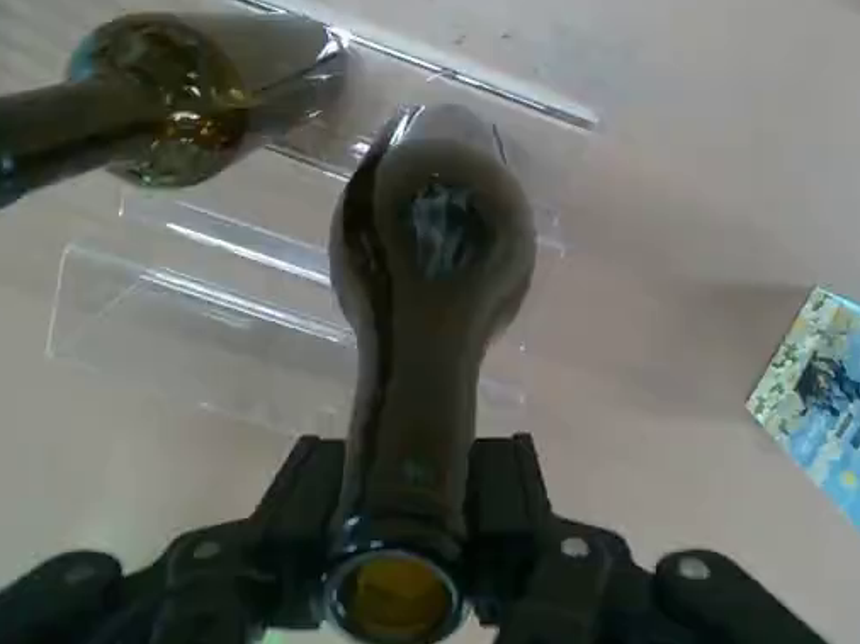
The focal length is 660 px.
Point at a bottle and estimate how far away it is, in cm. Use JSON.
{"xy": [167, 96], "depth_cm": 24.3}
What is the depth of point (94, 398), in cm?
58.0
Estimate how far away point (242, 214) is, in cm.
52.4
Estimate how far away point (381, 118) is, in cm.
49.8
